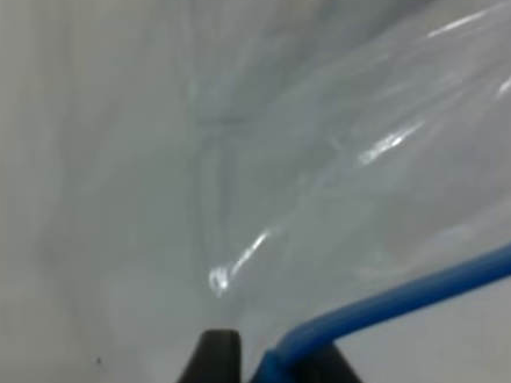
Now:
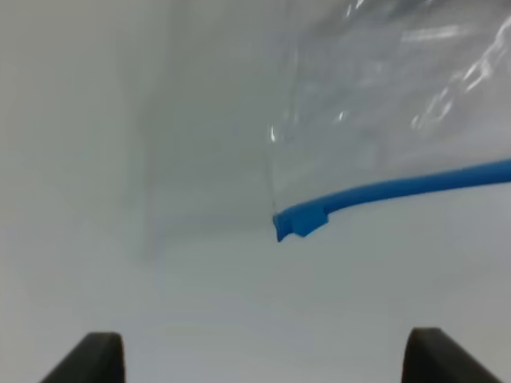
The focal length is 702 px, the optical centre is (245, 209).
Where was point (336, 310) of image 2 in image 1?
out of view
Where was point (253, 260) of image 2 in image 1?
out of view
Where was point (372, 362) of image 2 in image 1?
out of view
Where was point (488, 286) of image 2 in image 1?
out of view
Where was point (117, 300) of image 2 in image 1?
out of view
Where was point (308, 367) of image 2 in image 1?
out of view
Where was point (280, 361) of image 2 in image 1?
out of view
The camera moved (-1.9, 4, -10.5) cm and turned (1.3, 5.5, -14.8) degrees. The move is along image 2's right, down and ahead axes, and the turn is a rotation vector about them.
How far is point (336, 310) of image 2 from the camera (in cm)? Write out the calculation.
In image 1: out of view, so can't triangulate
Depth by eye ~ 26.7 cm
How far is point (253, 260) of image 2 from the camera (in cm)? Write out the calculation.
In image 1: out of view, so can't triangulate
Depth by eye ~ 26.5 cm
